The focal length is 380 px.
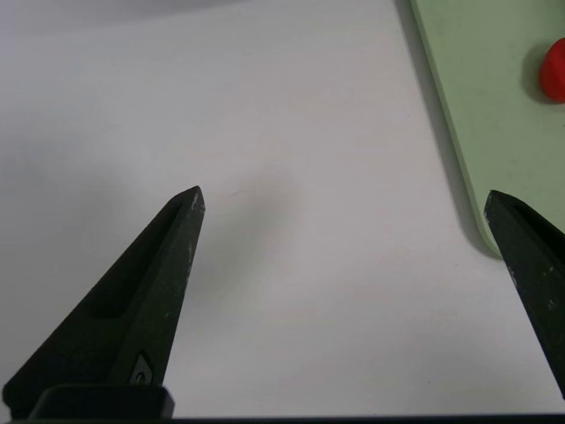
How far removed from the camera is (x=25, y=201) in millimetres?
249

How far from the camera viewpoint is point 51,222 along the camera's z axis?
247mm

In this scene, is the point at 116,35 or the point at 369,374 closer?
the point at 369,374

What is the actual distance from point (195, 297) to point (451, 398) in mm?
173

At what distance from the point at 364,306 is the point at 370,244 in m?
0.04

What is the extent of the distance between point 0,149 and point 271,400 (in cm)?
23.0

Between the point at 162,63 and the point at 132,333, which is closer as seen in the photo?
the point at 132,333

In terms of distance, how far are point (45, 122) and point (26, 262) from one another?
89 millimetres

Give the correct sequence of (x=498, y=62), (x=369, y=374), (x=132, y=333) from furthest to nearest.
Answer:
(x=498, y=62) > (x=369, y=374) > (x=132, y=333)

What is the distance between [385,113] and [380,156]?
3.0 cm

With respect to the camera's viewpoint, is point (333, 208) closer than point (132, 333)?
No

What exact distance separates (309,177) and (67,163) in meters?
0.15

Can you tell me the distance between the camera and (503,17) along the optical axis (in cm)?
25.9

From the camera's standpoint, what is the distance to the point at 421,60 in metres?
0.26

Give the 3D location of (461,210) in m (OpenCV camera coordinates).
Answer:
(0.119, -0.001, 0.244)

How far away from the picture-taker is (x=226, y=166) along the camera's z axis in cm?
24.9

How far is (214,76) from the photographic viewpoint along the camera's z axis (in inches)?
10.13

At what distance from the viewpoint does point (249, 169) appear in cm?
24.9

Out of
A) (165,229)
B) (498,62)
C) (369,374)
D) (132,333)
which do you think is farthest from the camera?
(498,62)

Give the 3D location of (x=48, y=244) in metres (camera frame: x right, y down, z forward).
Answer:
(-0.143, 0.020, 0.245)

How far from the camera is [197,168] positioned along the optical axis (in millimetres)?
249

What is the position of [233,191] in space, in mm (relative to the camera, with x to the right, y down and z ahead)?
(-31, -13, 247)

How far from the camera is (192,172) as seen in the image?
24.9 cm
